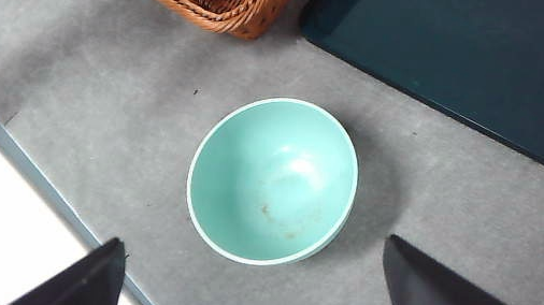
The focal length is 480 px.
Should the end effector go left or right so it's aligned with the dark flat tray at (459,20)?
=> Pretty sure it's right.
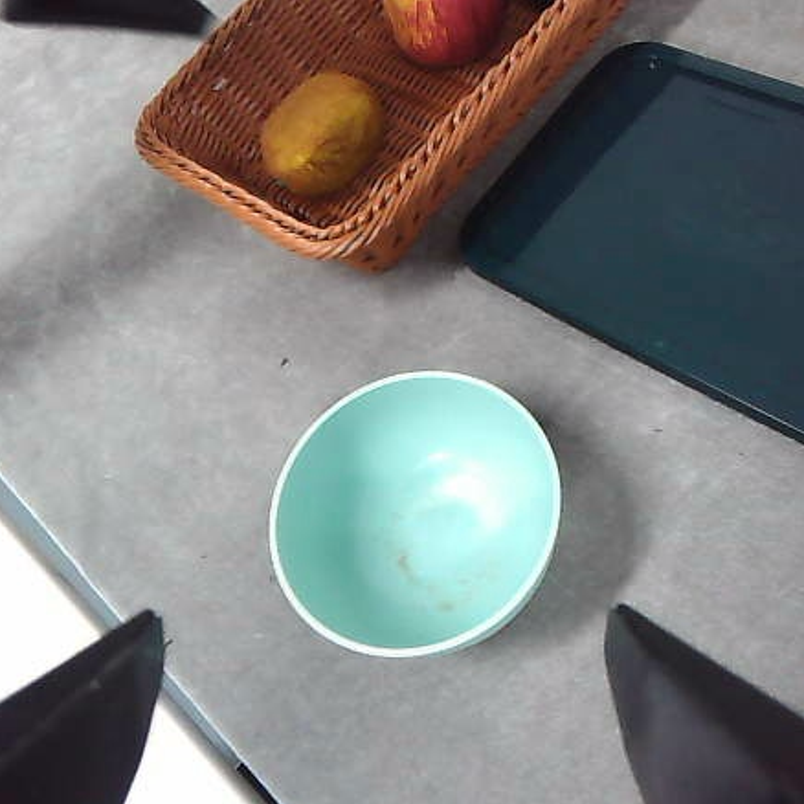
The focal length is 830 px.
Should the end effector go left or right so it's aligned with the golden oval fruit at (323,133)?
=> Pretty sure it's left.
